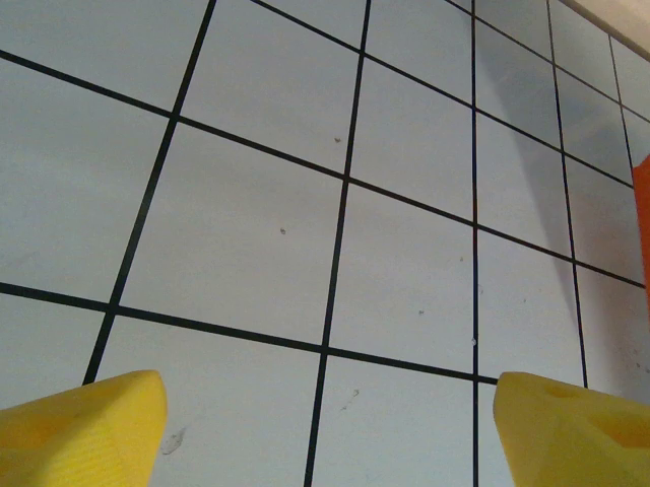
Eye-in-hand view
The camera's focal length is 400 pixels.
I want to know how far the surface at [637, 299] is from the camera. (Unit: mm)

329 millimeters

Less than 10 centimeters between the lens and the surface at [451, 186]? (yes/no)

no

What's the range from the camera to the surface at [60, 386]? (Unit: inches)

6.0 inches

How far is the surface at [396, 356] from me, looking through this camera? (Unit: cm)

21.9 centimeters

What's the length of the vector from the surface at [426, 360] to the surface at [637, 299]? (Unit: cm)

22.7 centimeters

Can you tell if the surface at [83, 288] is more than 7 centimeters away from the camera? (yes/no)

yes

